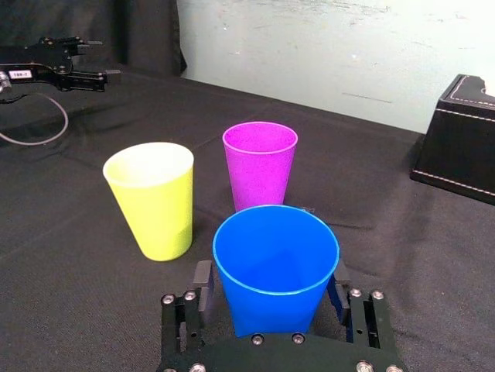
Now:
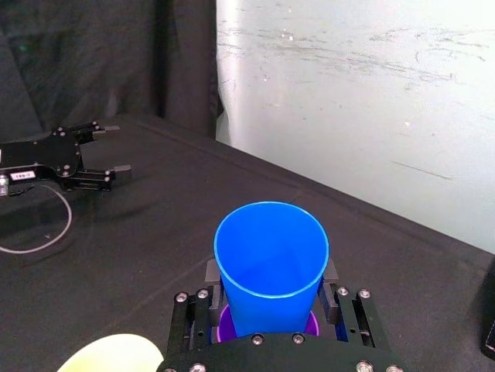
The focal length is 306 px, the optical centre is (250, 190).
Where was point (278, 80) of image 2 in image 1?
[237, 27]
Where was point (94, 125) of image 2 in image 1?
[78, 40]
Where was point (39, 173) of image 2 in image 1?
[35, 73]
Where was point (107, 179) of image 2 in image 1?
[101, 78]
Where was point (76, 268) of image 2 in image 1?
[79, 160]
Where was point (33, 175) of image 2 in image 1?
[30, 75]
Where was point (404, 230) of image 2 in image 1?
[353, 124]
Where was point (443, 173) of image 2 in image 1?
[384, 98]
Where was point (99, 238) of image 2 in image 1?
[93, 142]
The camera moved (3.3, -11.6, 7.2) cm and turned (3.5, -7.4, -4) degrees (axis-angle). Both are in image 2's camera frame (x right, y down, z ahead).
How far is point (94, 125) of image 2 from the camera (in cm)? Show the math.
Match in image 1: (78, 40)
Lens distortion: small
With the camera's turn undone = (78, 40) rotated by (-3.5, 7.4, 4) degrees = (140, 61)
Parallax in y = 61 - 125 = -64 px
Pixels from centre = 61 - 190 = -129 px
Depth = (focal length * move down - pixels from centre * move ahead) / parallax = (306 * (-11.6) - (-129) * 7.2) / (-64) = (-3549.6 - (-928.8)) / (-64) = -2620.8 / (-64) = 41.0 cm
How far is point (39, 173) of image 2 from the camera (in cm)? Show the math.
Match in image 1: (35, 73)
Lens distortion: small
With the camera's turn undone = (35, 73) rotated by (-3.5, 7.4, 4) degrees = (100, 90)
Parallax in y = 90 - 173 = -83 px
Pixels from centre = 90 - 190 = -100 px
Depth = (focal length * move down - pixels from centre * move ahead) / parallax = (306 * (-11.6) - (-100) * 7.2) / (-83) = (-3549.6 - (-720)) / (-83) = -2829.6 / (-83) = 34.1 cm
